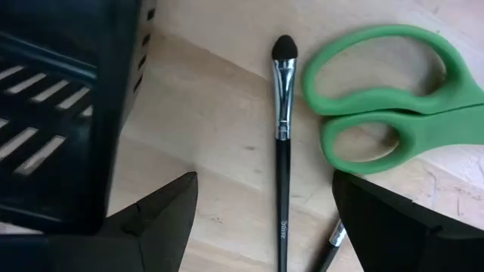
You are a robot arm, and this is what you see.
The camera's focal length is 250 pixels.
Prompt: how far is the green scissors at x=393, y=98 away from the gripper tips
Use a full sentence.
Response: The distance from the fingertips to the green scissors at x=393, y=98 is 5.9 centimeters.

